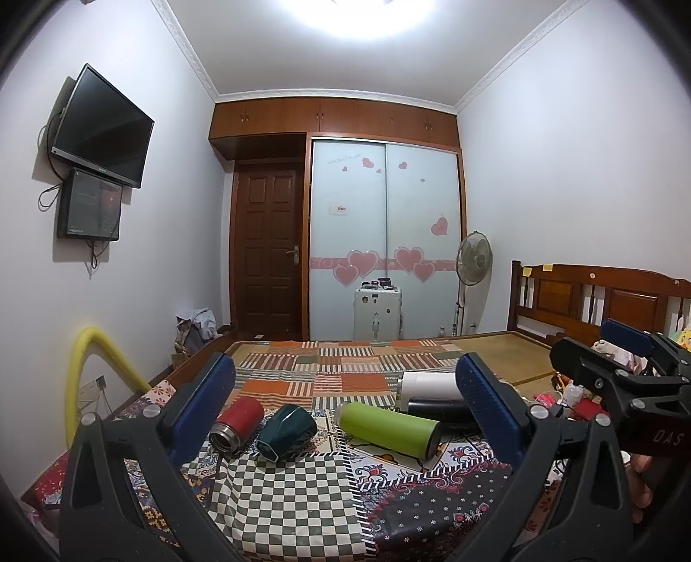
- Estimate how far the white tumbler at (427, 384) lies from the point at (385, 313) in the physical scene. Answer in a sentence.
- In the real scene, the point at (385, 313) and the white tumbler at (427, 384) are separated by 1.57 m, point to point.
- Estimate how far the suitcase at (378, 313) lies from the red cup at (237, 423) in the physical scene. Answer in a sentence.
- In the real scene, the red cup at (237, 423) and the suitcase at (378, 313) are separated by 1.72 m, point to point.
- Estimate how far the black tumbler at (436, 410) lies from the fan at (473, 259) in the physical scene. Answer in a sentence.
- In the real scene, the fan at (473, 259) and the black tumbler at (436, 410) are separated by 1.78 m, point to point.
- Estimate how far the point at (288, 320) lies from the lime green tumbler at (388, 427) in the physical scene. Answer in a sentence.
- In the real scene, the lime green tumbler at (388, 427) and the point at (288, 320) are separated by 2.68 m, point to point.
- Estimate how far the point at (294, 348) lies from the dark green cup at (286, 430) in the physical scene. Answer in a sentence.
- In the real scene, the dark green cup at (286, 430) and the point at (294, 348) are separated by 1.12 m, point to point.
